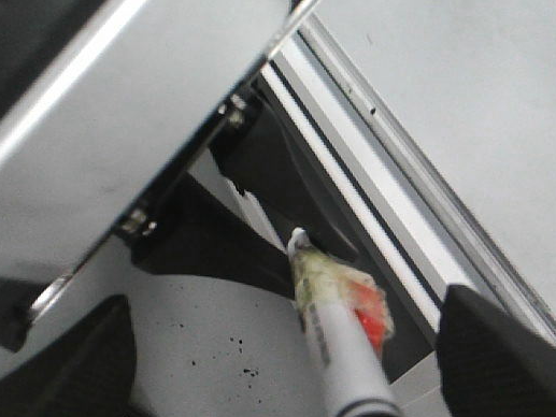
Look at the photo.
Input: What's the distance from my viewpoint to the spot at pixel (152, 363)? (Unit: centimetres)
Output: 104.4 cm.
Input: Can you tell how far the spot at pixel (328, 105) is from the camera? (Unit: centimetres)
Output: 34.5 cm.
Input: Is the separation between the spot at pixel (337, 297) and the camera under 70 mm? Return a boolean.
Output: False
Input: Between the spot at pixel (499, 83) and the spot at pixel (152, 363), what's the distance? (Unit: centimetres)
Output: 97.1 cm.
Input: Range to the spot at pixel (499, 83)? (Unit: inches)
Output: 7.8 in.
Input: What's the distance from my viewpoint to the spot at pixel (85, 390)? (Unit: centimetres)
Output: 8.9 cm.
